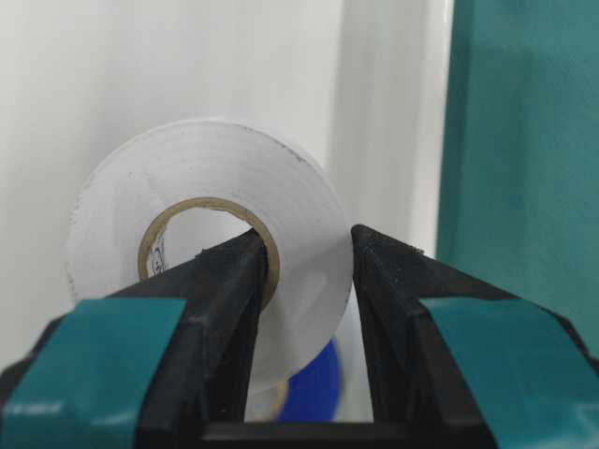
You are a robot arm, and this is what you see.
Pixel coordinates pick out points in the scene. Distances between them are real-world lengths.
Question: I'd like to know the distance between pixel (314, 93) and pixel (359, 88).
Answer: 19 mm

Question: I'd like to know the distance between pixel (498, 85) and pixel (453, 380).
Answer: 183 mm

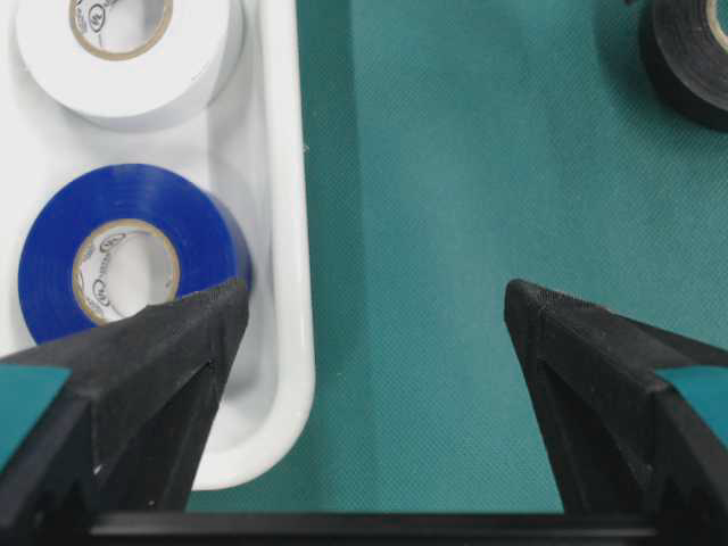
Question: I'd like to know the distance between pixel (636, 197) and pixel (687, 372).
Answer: 156 mm

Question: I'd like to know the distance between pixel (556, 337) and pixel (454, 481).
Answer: 121 mm

